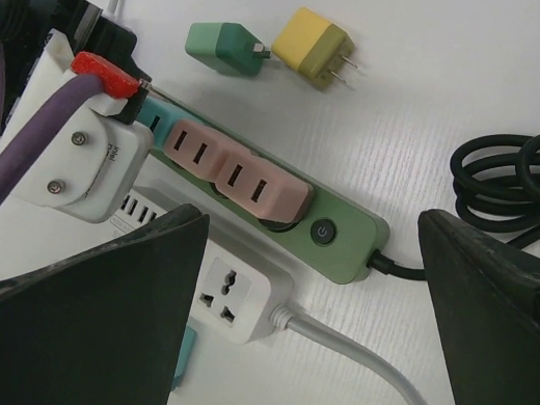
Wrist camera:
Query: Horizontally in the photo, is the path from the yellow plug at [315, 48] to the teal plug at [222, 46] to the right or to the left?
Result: left
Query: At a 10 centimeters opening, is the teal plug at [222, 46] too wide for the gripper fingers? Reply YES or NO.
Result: NO
